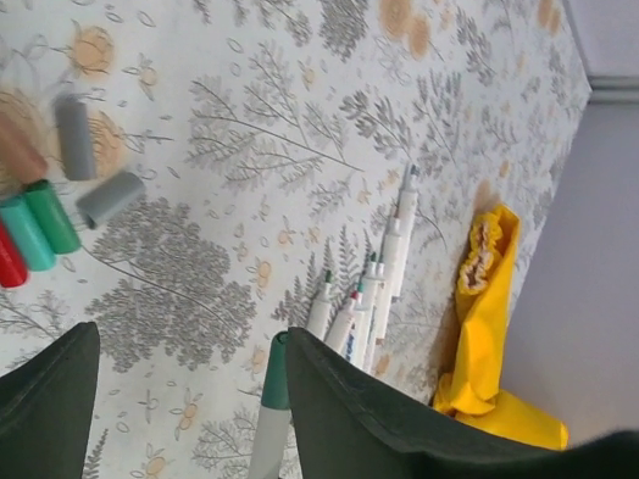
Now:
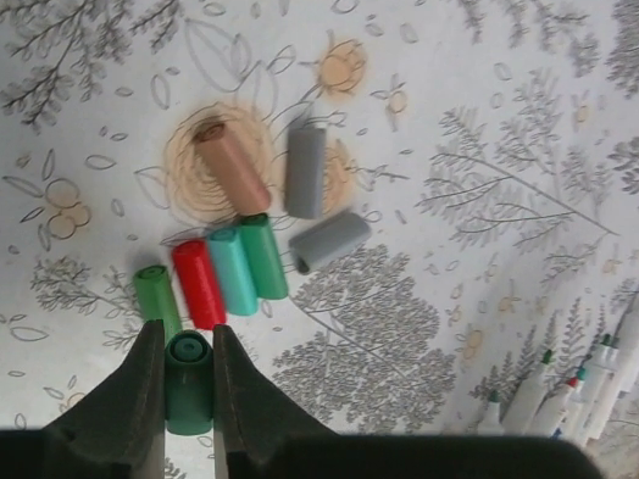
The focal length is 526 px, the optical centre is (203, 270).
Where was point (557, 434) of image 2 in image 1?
[351, 340]
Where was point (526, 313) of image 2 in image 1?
[303, 243]
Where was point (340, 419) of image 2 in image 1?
[160, 354]
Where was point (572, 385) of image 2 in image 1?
[354, 298]
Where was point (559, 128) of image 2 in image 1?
[293, 88]
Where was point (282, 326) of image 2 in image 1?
[86, 278]
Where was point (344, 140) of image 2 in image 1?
[108, 112]
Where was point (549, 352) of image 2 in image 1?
[329, 273]
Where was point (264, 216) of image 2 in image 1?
[45, 182]
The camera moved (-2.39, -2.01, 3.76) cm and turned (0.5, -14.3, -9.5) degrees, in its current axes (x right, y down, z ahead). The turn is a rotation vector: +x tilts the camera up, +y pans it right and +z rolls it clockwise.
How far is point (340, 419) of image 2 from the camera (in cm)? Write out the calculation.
Match in image 1: (160, 354)
Lens distortion: small
Corrected for the turn = (160, 354) rotated by (-0.5, 14.3, 9.5) degrees = (278, 362)
Parallax in x = 278 - 340 = -62 px
Pixels from centre = 278 - 203 = 75 px
Depth = (focal length * move right - pixels from centre * move ahead) / parallax = (526 * (-2.39) - 75 * 3.76) / (-62) = (-1257.14 - 282) / (-62) = -1539.14 / (-62) = 24.8 cm
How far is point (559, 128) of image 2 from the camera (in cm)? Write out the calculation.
Match in image 1: (293, 88)
Lens distortion: small
Corrected for the turn = (293, 88) rotated by (-0.5, 14.3, 9.5) degrees = (468, 108)
Parallax in x = 468 - 559 = -91 px
Pixels from centre = 468 - 203 = 265 px
Depth = (focal length * move right - pixels from centre * move ahead) / parallax = (526 * (-2.39) - 265 * 3.76) / (-91) = (-1257.14 - 996.4) / (-91) = -2253.54 / (-91) = 24.8 cm
